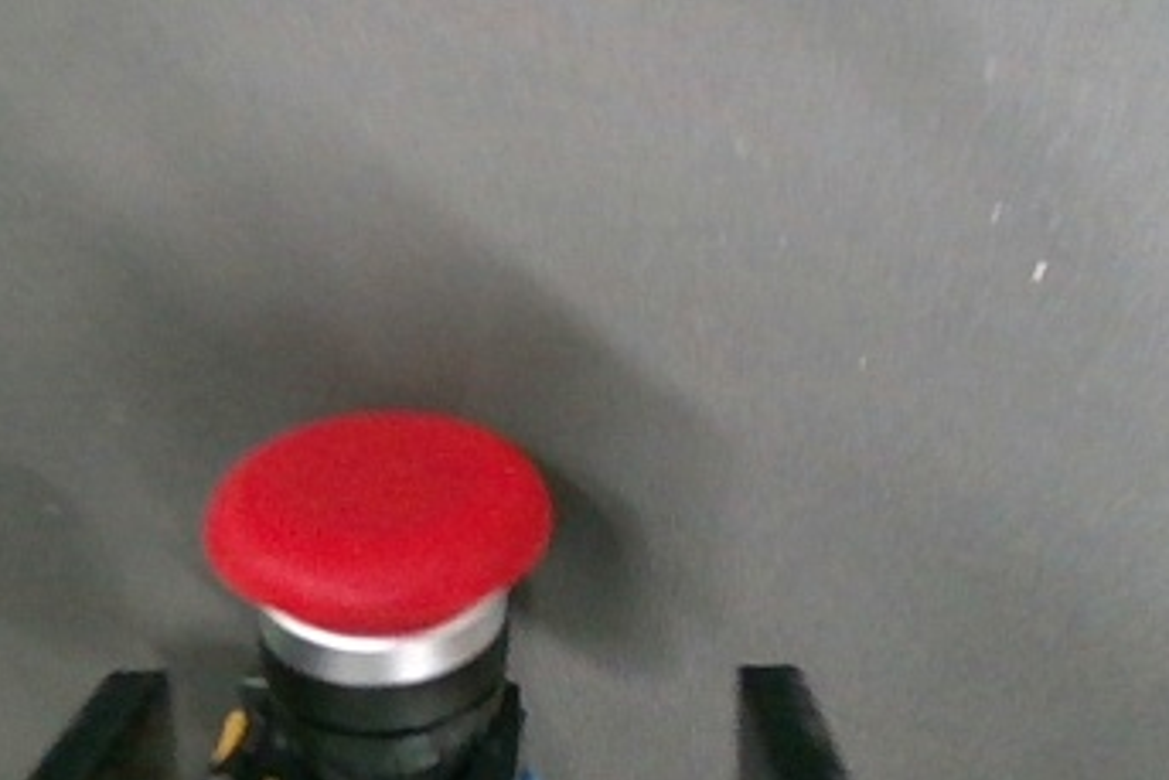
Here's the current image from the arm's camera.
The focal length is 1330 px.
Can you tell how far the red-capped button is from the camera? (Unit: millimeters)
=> 143 mm
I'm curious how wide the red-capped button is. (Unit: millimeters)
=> 38 mm
